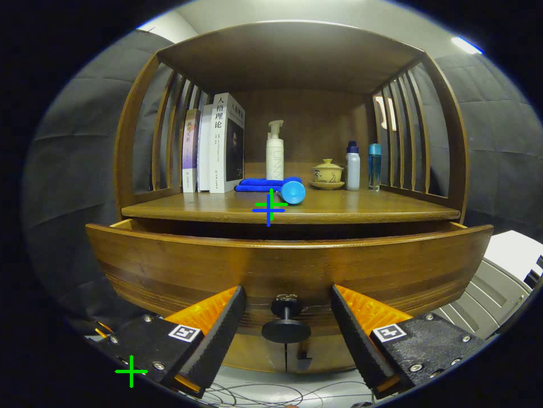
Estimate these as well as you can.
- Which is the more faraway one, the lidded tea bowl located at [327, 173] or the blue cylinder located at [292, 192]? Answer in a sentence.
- Between the blue cylinder located at [292, 192] and the lidded tea bowl located at [327, 173], the one that lies farther from the camera is the lidded tea bowl.
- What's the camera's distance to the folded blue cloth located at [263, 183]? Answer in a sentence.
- The picture puts the folded blue cloth located at [263, 183] at a depth of 15.7 inches.
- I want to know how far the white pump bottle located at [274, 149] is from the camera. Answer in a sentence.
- The picture puts the white pump bottle located at [274, 149] at a depth of 16.7 inches.
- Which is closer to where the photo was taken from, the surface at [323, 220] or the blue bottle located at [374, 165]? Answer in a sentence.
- Of the surface at [323, 220] and the blue bottle located at [374, 165], nearest the camera position is the surface at [323, 220].
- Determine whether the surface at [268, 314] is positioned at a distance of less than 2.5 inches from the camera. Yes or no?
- no
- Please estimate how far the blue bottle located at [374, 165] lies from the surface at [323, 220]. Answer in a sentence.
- The distance separating the blue bottle located at [374, 165] and the surface at [323, 220] is roughly 13.3 inches.
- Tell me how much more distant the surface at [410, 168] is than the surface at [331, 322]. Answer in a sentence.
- Seen from the camera, the surface at [410, 168] lies further off than the surface at [331, 322] by about 6.3 inches.
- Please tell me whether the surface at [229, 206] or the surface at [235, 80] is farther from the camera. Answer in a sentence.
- Ranking the surface at [229, 206] and the surface at [235, 80] by depth, the farther comes out as the surface at [235, 80].
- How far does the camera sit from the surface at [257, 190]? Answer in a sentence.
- The camera sees the surface at [257, 190] at a depth of 15.6 inches.
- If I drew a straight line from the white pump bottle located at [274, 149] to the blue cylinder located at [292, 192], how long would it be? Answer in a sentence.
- The distance separating the white pump bottle located at [274, 149] and the blue cylinder located at [292, 192] is roughly 8.9 inches.
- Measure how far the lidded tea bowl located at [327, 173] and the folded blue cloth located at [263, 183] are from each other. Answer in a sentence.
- The 3D distance between the lidded tea bowl located at [327, 173] and the folded blue cloth located at [263, 183] comes to 5.8 inches.
